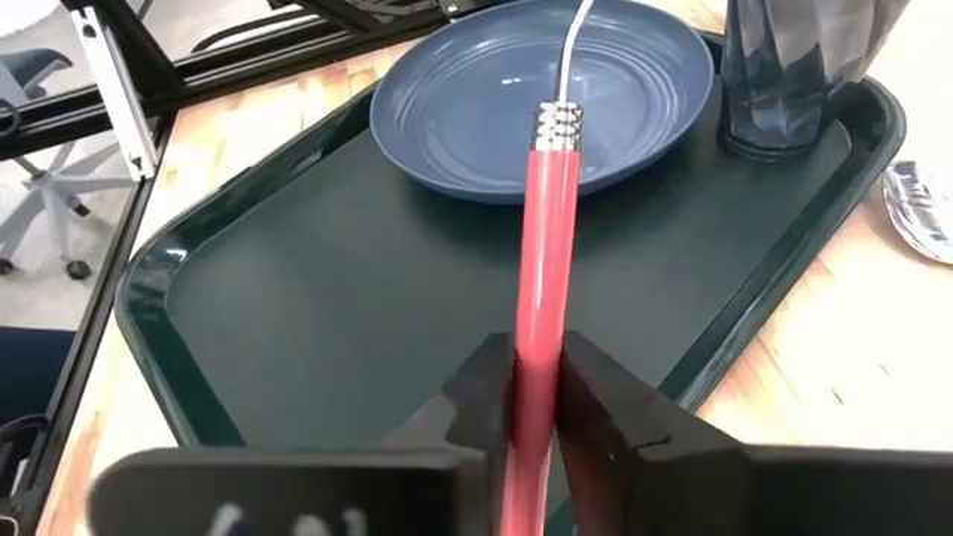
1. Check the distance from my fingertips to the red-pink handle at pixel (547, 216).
about 3.4 cm
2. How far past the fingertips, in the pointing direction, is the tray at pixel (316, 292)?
about 19.6 cm
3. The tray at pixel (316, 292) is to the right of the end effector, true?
no
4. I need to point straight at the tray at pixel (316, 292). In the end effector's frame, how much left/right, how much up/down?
12.0 cm left, 6.9 cm down
